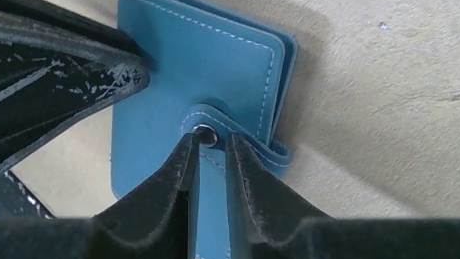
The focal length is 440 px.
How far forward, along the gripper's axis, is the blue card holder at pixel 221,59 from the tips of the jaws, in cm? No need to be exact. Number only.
2
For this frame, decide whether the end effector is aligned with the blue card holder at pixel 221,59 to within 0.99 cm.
no
